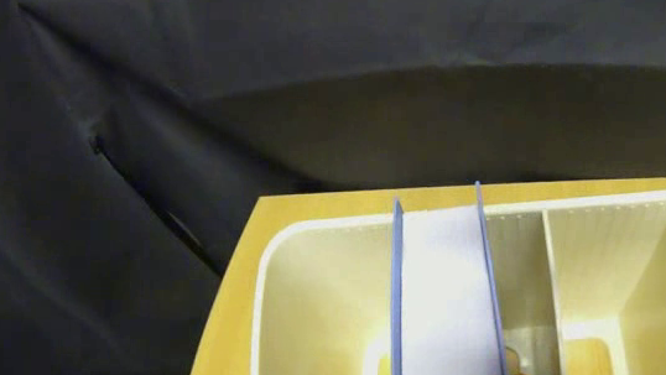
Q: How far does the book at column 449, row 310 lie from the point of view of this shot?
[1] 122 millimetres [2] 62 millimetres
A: [1]
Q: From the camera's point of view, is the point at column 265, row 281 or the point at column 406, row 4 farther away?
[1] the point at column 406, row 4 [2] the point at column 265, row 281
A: [1]
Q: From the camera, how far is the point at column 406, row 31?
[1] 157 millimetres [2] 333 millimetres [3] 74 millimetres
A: [2]
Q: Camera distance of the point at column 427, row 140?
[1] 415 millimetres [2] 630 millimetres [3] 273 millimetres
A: [1]
